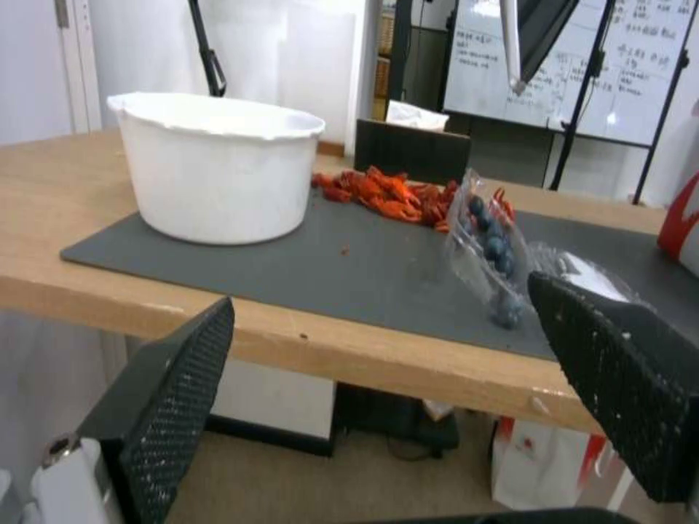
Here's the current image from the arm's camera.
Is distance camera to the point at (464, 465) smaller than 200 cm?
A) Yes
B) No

A

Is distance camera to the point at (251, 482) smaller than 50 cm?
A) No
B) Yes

A

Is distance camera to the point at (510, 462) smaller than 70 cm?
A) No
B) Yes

A

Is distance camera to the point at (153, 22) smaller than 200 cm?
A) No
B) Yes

B

